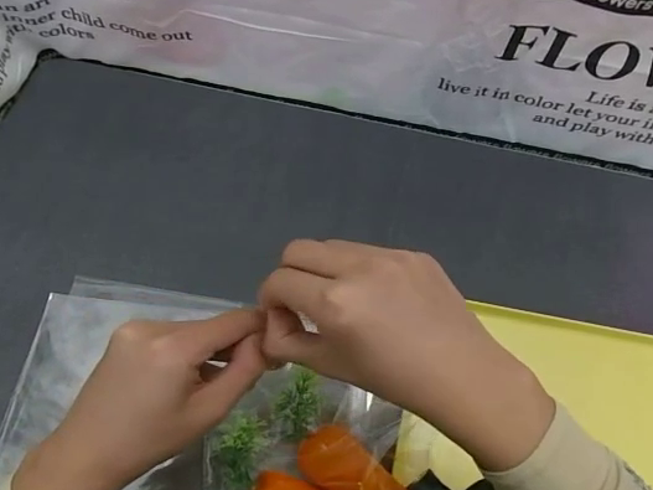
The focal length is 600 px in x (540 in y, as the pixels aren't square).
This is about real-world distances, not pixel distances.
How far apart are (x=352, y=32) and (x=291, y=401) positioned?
368mm

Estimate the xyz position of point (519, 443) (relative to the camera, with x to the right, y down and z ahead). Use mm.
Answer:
(91, 103, 274)

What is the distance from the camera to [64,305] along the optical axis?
51.7 cm

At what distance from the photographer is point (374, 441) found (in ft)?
1.34

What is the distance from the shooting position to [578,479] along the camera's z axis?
271mm

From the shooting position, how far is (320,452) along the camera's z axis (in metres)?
0.42

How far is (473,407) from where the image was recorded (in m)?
0.27

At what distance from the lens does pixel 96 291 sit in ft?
1.72

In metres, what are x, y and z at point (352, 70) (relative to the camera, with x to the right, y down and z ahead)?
(0.026, -0.187, 0.607)

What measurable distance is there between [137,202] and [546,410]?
42.9 cm

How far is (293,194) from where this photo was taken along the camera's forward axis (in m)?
0.60

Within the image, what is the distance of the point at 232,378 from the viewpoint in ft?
1.04

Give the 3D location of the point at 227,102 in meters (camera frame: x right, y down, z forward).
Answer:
(-0.105, -0.166, 0.655)

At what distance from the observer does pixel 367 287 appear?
10.48 inches
